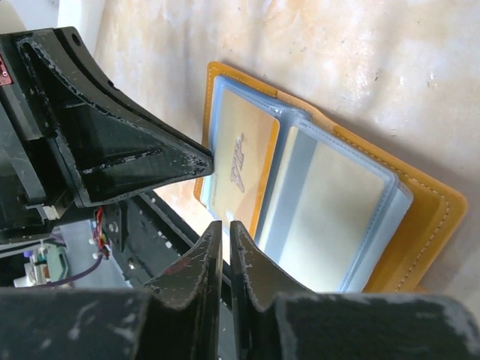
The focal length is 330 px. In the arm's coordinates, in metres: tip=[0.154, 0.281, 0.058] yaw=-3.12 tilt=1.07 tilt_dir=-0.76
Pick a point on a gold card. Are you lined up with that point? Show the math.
Gold card: at (247, 134)
Going straight down, the gripper lands at: (276, 214)
Gap right in the image ≈ -0.025 m
Gap up in the image ≈ 0.040 m
Image right, in the arm's axes = (cos(yaw), sin(yaw)) = (cos(-3.12), sin(-3.12)) = (-1.000, -0.022)
Image up, in the arm's axes = (-sin(yaw), cos(yaw)) = (0.022, -1.000)
Move = gap right × image right + gap up × image up = -0.025 × (-1.000, -0.022) + 0.040 × (0.022, -1.000) = (0.026, -0.039) m
Target = tip + move = (0.154, 0.281) + (0.026, -0.039) = (0.180, 0.242) m
Length of the move = √(0.026² + (-0.039)²) = 0.047 m
Lined up (within 0.02 m)? 0.047 ≥ 0.02, so no
